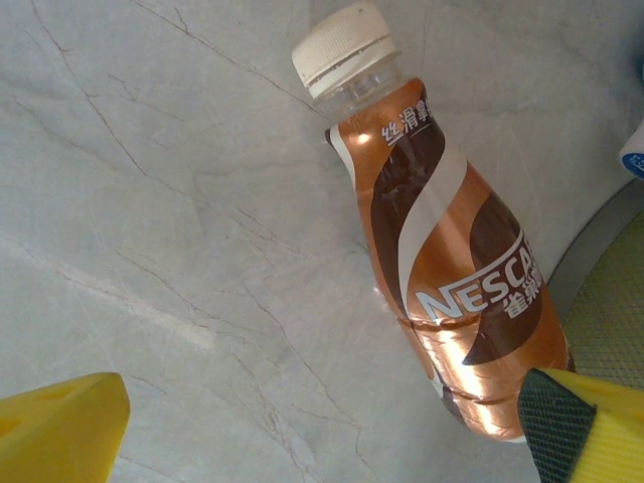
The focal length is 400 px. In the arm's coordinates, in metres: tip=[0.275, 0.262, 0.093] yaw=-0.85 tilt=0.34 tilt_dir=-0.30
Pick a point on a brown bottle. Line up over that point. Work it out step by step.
Brown bottle: pixel (453, 271)
Going straight down, the gripper lands at: (268, 275)
Gap right in the picture ≈ 0.052 m
Gap up in the picture ≈ 0.015 m
Picture right, in the arm's axes = (cos(yaw), sin(yaw)) = (cos(-0.85), sin(-0.85)) = (0.660, -0.751)
Picture up, in the arm's axes = (-sin(yaw), cos(yaw)) = (0.751, 0.660)
Move = gap right * picture right + gap up * picture up = 0.052 * (0.660, -0.751) + 0.015 * (0.751, 0.660) = (0.046, -0.029) m
New position = tip + move = (0.275, 0.262) + (0.046, -0.029) = (0.321, 0.233) m
Length of the move = sqrt(0.046^2 + (-0.029)^2) = 0.054 m
Lined up already (within 0.02 m)? 0.054 >= 0.02, so no
